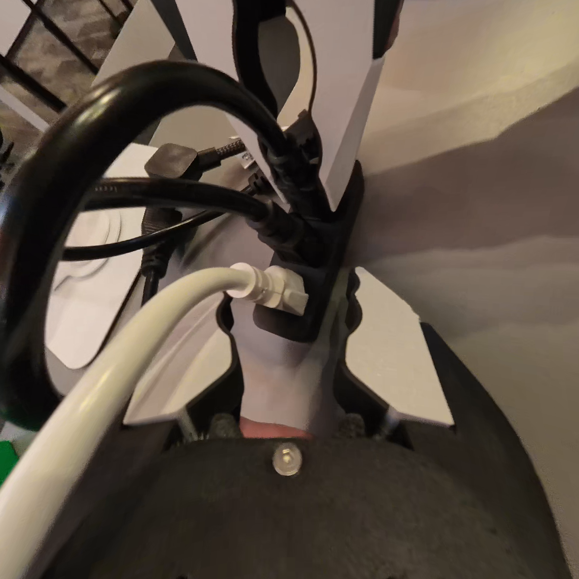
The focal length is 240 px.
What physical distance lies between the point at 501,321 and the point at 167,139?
1.065 ft

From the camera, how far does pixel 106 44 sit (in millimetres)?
2056

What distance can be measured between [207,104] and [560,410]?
0.609 feet

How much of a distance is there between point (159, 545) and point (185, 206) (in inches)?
3.18

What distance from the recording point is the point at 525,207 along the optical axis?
13.5 cm

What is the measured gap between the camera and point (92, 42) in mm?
2164

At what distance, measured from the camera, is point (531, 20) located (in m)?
0.158

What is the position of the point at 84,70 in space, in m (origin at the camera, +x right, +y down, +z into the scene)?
(-1.751, -1.872, 2.079)

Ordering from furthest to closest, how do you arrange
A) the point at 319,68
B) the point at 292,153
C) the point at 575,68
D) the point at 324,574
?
the point at 575,68
the point at 292,153
the point at 319,68
the point at 324,574

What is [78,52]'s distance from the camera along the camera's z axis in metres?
0.999

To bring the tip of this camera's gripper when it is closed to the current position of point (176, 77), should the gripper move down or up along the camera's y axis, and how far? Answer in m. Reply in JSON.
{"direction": "up", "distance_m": 0.032}

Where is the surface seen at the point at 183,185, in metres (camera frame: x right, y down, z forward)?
(-0.033, -0.032, 0.075)

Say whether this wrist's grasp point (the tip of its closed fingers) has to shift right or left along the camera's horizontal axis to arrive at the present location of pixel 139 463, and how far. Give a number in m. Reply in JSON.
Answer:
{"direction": "left", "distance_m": 0.032}

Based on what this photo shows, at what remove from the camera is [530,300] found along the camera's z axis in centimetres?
12.5

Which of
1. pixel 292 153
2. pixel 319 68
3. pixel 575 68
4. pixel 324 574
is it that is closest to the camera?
pixel 324 574

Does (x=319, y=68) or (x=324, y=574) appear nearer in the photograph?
(x=324, y=574)

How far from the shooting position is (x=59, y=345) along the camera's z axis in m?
0.233

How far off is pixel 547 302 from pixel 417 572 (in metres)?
0.144

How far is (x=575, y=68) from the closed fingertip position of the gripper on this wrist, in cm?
20.6

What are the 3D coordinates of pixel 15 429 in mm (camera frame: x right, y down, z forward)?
(-262, 134, 232)

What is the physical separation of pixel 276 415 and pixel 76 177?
15.3cm

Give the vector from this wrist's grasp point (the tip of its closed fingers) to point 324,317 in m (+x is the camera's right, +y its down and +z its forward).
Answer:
(0.022, 0.029, 0.014)

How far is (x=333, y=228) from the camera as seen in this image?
146mm

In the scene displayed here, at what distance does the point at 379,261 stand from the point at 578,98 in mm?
141

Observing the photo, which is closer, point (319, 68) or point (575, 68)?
point (319, 68)

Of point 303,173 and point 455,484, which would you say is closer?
point 455,484

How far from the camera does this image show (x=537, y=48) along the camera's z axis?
152mm
